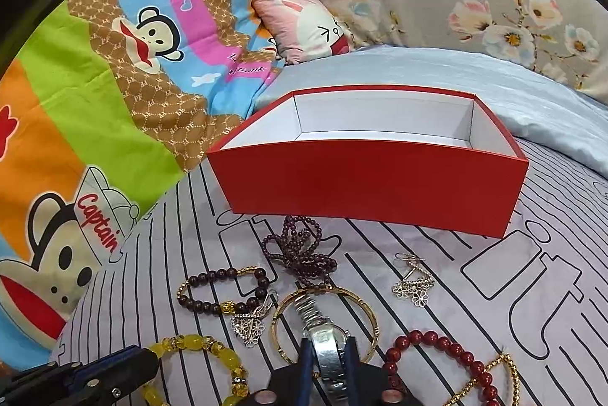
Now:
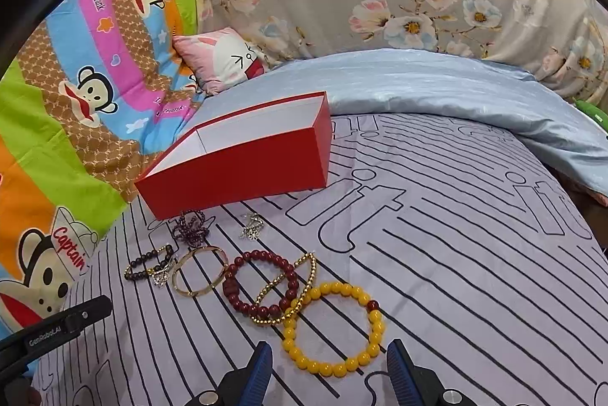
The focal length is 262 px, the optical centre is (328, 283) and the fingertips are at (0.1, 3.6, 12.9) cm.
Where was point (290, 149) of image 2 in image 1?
[476, 174]
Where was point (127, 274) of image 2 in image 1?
[184, 296]
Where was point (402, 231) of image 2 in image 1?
[586, 336]
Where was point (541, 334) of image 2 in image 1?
out of view
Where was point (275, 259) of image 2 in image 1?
[457, 351]
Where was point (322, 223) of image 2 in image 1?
[511, 302]
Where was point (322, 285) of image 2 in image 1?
out of view
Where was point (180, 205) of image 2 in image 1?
[273, 200]
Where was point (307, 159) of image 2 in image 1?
[499, 195]
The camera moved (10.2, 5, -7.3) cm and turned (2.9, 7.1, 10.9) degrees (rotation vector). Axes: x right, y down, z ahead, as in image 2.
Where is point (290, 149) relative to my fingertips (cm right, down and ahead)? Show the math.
Match in image 1: (476, 174)
Lens distortion: too large to triangulate
Estimated depth ≈ 21.3 cm
Right of the camera ≈ -3.5 cm
Down from the camera ≈ -12.1 cm
Offset = (right, down, depth) - fingertips = (-3.5, -12.1, 21.3) - (0.1, 3.6, 12.9) = (-3.6, -15.7, 8.4) cm
Between the fingers? no
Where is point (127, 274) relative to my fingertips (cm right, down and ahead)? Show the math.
Match in image 1: (184, 296)
Lens distortion: too large to triangulate
Estimated depth ≈ 22.4 cm
Right of the camera ≈ -22.1 cm
Down from the camera ≈ -1.0 cm
Offset = (right, down, depth) - fingertips = (-22.1, -1.0, 22.4) - (0.1, 3.6, 12.9) = (-22.2, -4.6, 9.5) cm
Between the fingers? no
